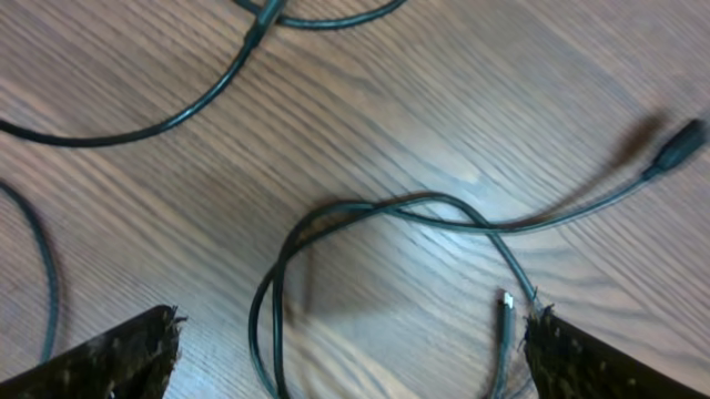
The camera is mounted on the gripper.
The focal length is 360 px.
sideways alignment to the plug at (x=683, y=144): right by 167 millimeters
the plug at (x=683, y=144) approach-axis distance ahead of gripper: 104 millimeters
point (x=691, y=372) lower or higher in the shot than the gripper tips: lower
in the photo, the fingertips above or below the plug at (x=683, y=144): below
